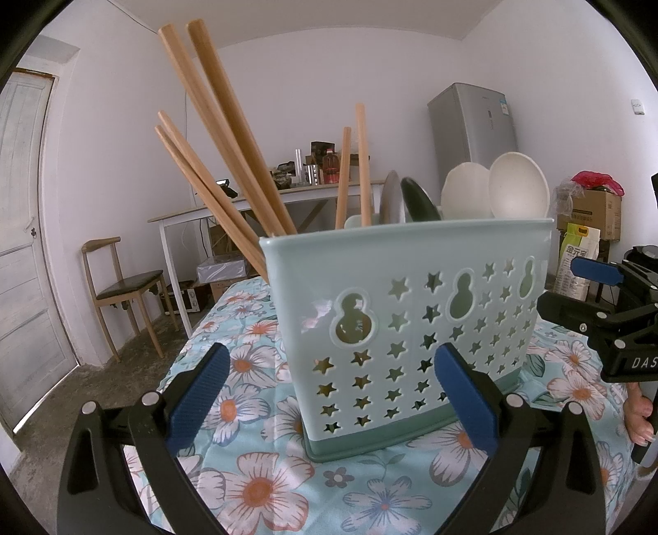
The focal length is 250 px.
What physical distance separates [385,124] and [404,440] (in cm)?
246.5

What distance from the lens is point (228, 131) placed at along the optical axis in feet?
0.23

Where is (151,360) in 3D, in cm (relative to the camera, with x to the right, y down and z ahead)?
(-98.7, 45.6, 110.2)

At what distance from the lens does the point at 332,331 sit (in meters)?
0.11

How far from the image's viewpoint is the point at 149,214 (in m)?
1.57

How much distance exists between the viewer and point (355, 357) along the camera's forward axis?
0.11 m

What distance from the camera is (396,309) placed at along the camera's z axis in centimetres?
10.9

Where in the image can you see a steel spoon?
(390,198)

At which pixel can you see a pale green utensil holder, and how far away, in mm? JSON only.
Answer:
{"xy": [412, 312], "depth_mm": 111}

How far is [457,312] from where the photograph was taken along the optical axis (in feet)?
0.39

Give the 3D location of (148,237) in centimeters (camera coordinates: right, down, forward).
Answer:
(-137.6, -31.1, 155.4)

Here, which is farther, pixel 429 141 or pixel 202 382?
pixel 429 141

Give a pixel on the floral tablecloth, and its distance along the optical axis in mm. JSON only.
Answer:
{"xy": [254, 473], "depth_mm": 118}

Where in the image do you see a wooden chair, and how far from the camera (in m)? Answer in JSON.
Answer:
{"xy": [118, 289], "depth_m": 1.011}

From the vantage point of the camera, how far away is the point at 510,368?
5.84 inches

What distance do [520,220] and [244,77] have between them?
109.92 inches

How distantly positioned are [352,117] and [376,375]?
2420 millimetres

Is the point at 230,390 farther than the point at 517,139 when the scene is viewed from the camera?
No

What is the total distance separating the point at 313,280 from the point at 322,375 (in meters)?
0.05

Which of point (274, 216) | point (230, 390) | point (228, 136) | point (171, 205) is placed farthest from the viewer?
point (171, 205)

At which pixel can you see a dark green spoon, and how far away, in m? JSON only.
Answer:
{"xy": [419, 201], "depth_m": 0.113}

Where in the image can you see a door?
(24, 246)

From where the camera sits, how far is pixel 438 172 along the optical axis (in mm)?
2111
